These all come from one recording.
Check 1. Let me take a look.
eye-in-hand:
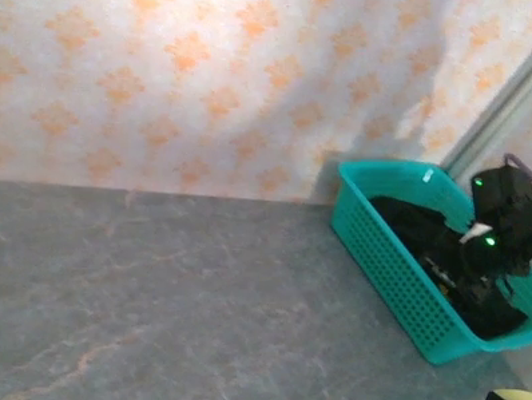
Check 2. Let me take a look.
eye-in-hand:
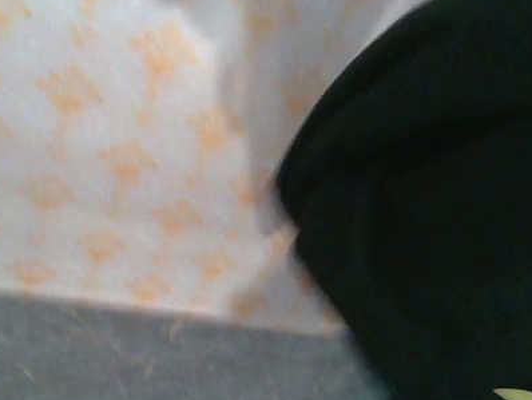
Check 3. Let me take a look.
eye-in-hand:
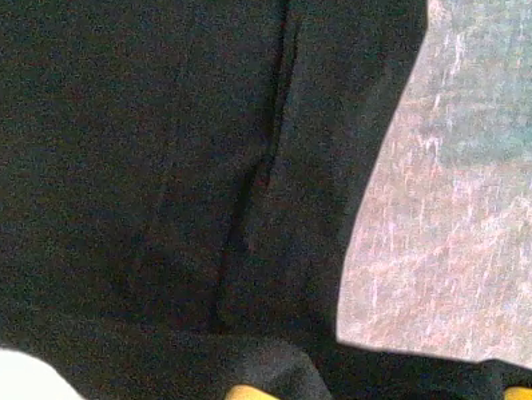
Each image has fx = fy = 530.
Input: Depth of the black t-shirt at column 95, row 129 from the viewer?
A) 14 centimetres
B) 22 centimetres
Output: B
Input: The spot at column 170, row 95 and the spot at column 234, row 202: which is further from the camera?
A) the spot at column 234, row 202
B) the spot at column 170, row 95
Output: A
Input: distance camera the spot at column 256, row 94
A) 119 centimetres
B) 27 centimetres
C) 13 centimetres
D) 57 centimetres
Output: B
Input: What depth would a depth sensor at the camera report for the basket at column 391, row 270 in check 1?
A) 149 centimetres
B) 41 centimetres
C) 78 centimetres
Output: C
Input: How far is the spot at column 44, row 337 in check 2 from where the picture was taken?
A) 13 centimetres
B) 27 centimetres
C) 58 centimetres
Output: C
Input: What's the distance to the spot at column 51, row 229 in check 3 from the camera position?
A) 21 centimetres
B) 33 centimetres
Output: A
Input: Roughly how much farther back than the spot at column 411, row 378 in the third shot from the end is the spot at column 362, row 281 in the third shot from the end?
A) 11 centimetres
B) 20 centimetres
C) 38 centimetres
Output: A
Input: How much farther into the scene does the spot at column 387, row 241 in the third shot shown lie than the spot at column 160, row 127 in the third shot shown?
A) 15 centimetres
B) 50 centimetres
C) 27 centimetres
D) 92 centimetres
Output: A
